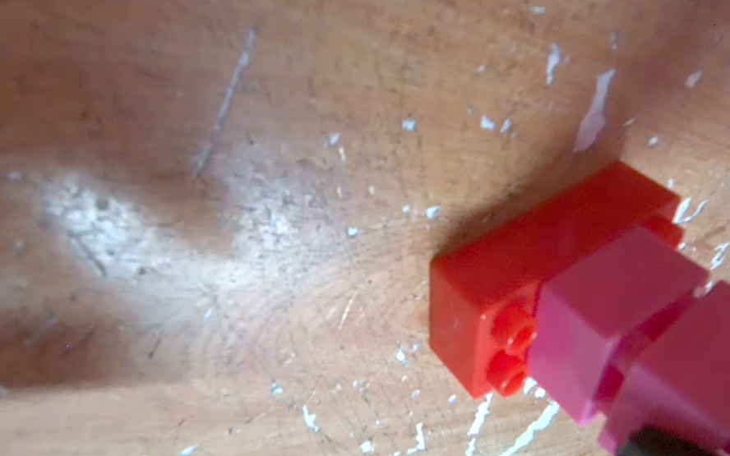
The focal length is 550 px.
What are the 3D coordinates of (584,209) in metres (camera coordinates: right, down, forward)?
(0.054, -0.004, 0.140)

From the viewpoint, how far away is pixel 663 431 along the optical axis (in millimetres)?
118

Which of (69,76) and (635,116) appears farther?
(635,116)

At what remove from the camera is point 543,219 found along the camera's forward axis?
13.8 centimetres

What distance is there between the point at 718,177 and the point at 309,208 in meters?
0.156

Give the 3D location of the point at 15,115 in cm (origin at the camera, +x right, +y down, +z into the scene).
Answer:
(-4.4, -1.3, 6.8)

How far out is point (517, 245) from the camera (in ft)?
0.435

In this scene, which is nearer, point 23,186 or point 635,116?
point 23,186

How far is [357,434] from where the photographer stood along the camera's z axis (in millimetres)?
152

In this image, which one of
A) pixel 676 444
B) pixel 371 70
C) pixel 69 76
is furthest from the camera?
pixel 676 444

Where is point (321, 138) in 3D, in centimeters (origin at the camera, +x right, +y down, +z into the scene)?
(-0.8, -1.4, 9.5)

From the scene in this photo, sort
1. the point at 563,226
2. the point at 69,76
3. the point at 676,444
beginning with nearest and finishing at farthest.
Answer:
the point at 69,76 < the point at 676,444 < the point at 563,226

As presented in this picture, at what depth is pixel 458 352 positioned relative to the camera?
13.3cm

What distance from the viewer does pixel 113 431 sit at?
0.102m

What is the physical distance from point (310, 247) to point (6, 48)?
2.27 inches

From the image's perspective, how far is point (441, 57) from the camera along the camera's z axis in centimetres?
10.1

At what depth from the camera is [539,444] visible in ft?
0.786

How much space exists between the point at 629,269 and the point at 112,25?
0.371ft

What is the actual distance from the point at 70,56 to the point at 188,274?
38 mm

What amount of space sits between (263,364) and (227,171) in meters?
0.045

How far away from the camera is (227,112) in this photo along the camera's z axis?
0.084 metres

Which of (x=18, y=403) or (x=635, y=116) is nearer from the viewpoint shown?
(x=18, y=403)
